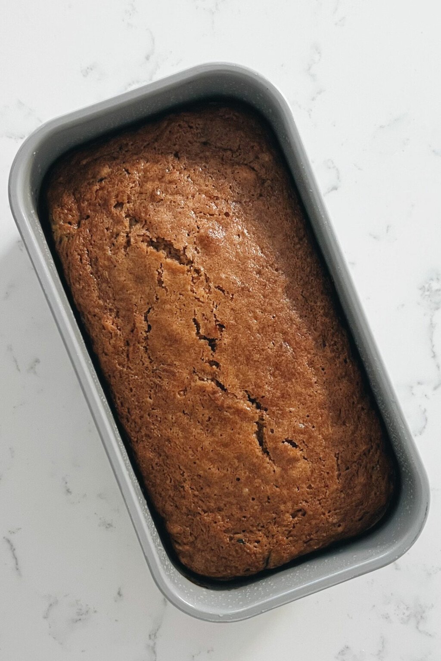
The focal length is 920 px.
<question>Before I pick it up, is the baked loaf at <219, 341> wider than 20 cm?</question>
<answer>nope</answer>
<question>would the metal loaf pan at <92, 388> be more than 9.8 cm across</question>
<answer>yep</answer>
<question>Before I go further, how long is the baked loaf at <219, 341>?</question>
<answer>21.0 cm</answer>
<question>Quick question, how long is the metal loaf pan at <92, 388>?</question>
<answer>24.1 cm</answer>
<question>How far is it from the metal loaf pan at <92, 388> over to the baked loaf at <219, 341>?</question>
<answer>6.2 cm</answer>
